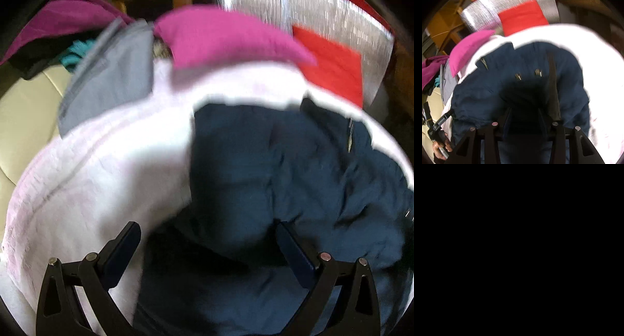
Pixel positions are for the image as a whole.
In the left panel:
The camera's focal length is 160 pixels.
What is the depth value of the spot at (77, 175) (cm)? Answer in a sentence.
That's 18.8 cm.
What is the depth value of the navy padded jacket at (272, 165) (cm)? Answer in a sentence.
That's 11.8 cm.
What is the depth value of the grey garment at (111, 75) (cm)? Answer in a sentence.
That's 27.4 cm.
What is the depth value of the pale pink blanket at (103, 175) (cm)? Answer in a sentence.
That's 18.4 cm.
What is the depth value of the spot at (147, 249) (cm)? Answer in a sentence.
That's 12.1 cm.
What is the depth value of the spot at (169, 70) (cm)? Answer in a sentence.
That's 35.3 cm.
